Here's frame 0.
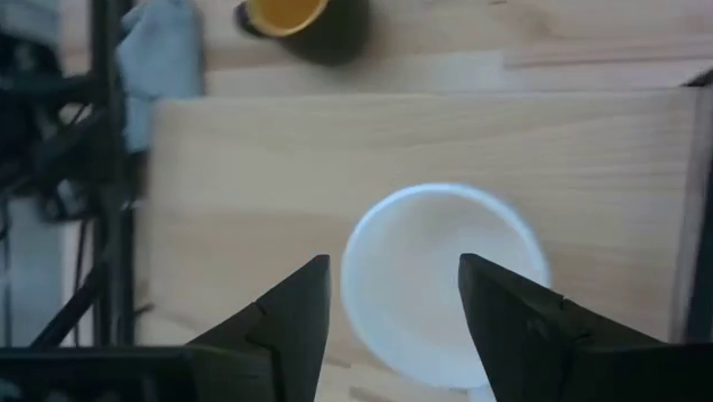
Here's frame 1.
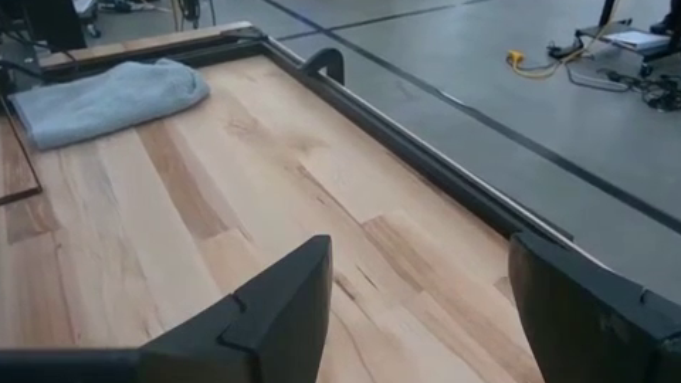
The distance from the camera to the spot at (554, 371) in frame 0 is 6.1 cm.
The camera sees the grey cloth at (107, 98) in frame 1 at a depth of 58.5 cm.
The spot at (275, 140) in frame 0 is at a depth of 29.9 cm.
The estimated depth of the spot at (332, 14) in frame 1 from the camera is 376.7 cm.
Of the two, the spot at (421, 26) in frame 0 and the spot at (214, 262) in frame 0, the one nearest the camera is the spot at (214, 262) in frame 0.
